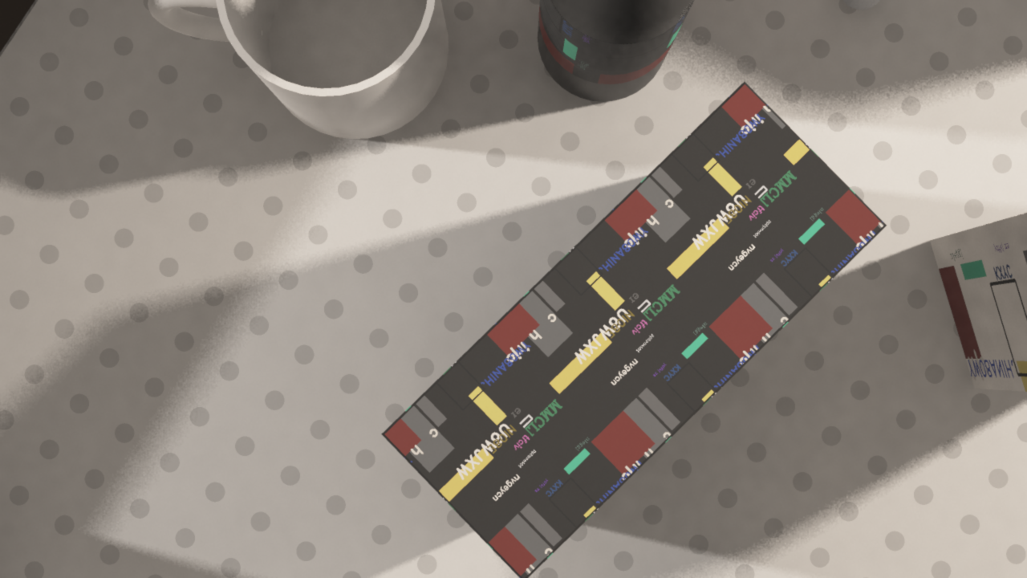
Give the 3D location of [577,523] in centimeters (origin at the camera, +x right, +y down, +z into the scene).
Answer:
(2.0, 7.2, 41.9)

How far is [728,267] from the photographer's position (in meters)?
0.423

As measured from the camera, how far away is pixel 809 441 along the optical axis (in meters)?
0.618

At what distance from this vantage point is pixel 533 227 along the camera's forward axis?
623mm

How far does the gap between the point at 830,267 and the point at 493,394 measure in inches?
4.39

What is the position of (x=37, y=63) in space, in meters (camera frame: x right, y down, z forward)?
(-0.218, -0.104, 0.627)

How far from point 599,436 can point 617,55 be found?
0.175 m

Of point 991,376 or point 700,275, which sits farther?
point 991,376

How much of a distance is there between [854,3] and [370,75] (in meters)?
0.223

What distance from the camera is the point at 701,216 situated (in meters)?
0.424

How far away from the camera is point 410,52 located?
52.4 cm

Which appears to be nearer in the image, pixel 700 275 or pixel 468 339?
pixel 700 275

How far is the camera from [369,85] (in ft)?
1.718

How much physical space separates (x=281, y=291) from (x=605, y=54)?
0.627ft

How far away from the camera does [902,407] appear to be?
619 millimetres

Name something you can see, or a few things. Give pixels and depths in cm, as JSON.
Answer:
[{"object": "box", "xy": [633, 331], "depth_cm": 42.2}]

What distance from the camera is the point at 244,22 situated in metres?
0.566

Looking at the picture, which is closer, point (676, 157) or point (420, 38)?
point (676, 157)
